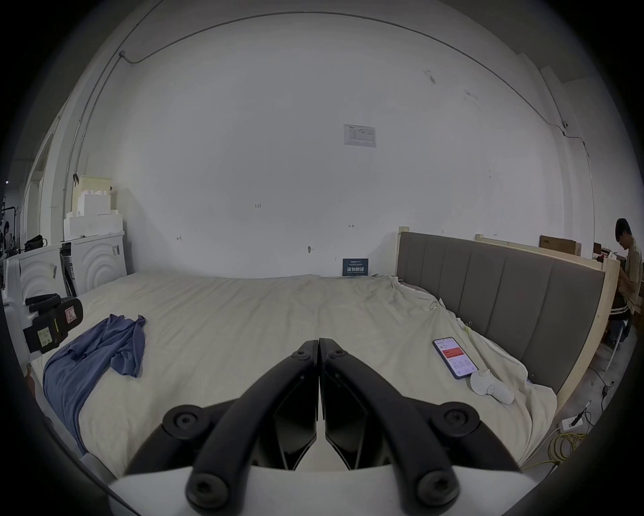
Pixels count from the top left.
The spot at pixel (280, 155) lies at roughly 1.11 m from the camera.
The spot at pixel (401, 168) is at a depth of 1.17 m.
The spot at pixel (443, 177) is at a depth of 1.20 m.
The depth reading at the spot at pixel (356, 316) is 0.67 m.
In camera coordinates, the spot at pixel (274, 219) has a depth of 1.18 m.
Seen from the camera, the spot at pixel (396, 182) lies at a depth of 1.19 m.
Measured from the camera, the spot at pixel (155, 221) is 1.10 m away.
